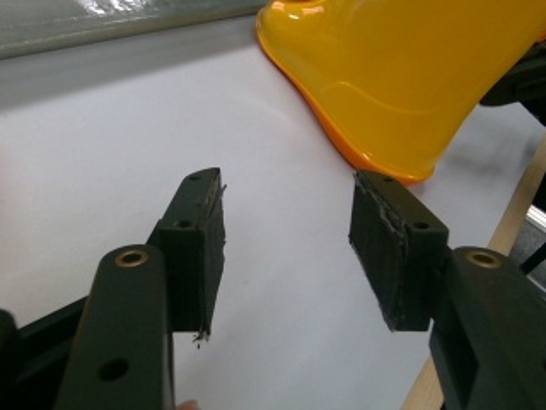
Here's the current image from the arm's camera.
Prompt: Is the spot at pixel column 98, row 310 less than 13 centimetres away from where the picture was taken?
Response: yes

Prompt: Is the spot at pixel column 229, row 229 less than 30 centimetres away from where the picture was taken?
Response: yes

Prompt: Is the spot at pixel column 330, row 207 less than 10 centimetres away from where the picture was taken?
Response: no

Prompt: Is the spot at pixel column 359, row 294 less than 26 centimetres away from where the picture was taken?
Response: yes

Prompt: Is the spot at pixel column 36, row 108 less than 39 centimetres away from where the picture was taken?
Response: yes

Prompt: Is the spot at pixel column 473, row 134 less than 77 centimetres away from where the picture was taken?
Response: yes

